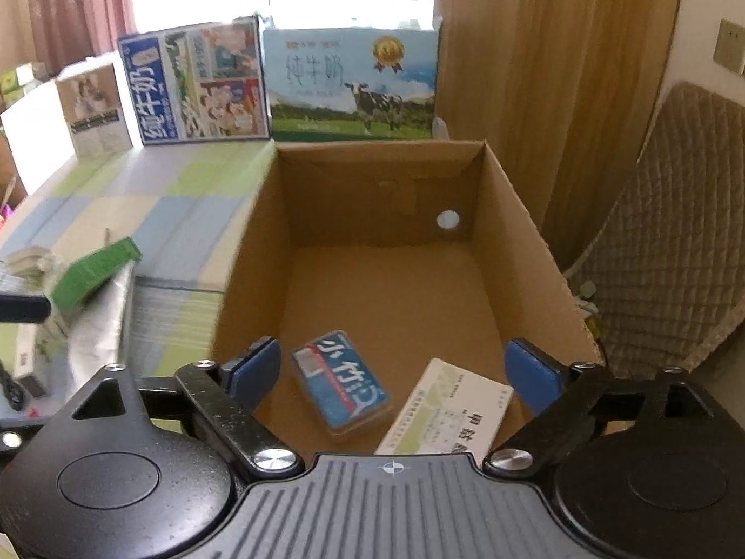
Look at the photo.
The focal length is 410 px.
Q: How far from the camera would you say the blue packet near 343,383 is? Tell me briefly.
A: About 29.2 cm.
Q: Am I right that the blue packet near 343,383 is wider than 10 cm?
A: No
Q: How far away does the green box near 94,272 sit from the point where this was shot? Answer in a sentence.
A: It's 31.9 cm away.
